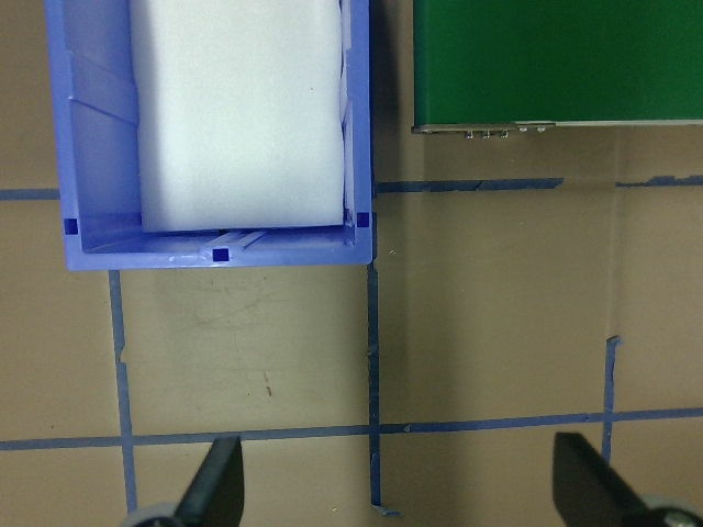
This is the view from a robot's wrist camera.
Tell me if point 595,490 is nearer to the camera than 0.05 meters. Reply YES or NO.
NO.
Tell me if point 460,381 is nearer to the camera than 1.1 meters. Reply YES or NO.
YES.
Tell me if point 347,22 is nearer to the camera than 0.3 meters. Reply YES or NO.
NO.
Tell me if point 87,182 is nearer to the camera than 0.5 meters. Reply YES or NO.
YES.
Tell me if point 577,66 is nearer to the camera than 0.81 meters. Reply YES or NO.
YES.
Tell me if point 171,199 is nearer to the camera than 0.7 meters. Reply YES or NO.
YES.
